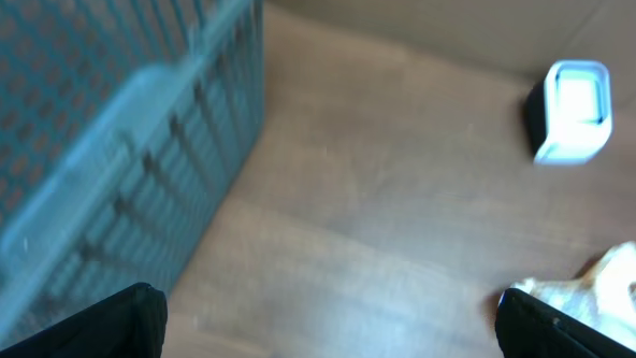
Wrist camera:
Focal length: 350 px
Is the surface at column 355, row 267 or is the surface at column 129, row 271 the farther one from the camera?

surface at column 355, row 267

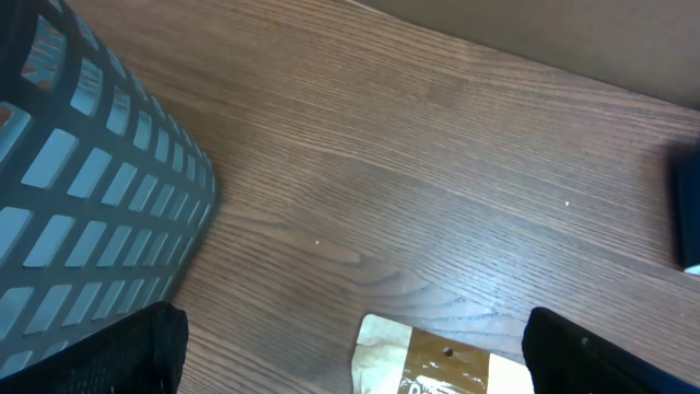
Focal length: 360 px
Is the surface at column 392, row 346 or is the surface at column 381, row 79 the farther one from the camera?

surface at column 381, row 79

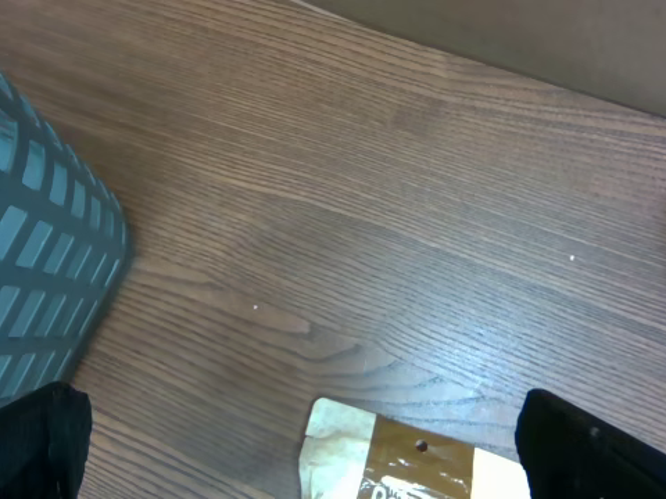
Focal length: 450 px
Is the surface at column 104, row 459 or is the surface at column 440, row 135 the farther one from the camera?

surface at column 440, row 135

